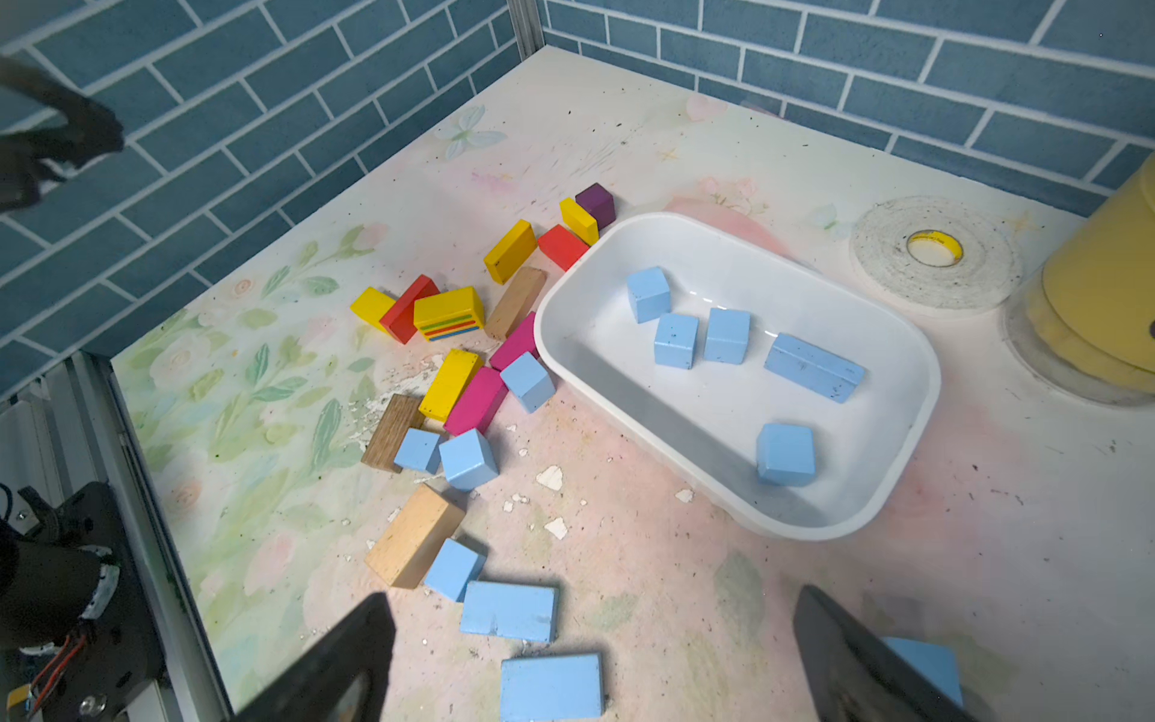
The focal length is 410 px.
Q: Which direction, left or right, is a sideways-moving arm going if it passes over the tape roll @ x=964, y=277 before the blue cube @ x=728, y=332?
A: left
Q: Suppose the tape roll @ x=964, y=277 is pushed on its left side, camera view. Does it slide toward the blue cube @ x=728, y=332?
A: no
